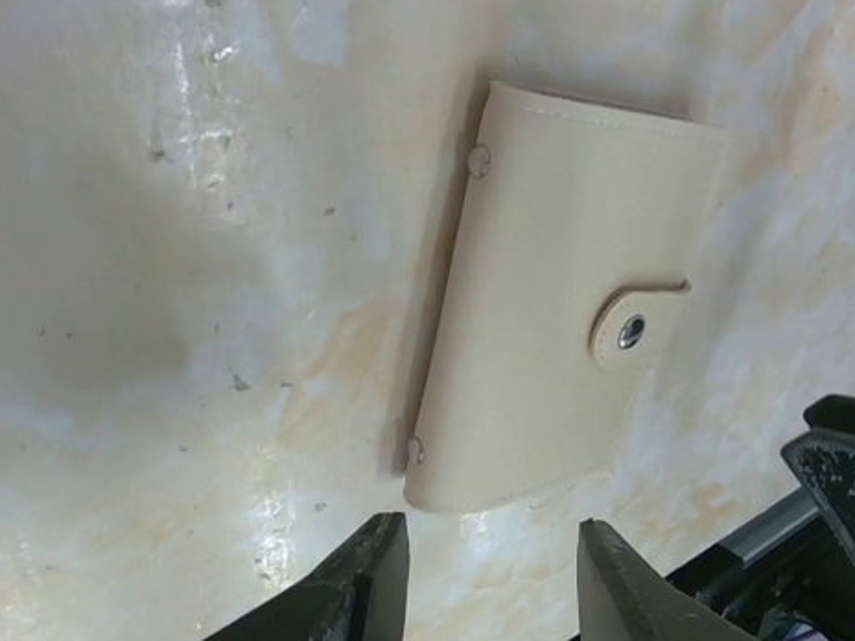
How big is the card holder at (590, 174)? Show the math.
Real size ≈ 10.2 cm
Edges: (527, 495), (607, 107)
Size in the image = sqrt((607 - 527)^2 + (495 - 107)^2) = 396 px
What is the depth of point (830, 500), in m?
0.222
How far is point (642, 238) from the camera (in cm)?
20.3
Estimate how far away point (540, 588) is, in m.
0.300
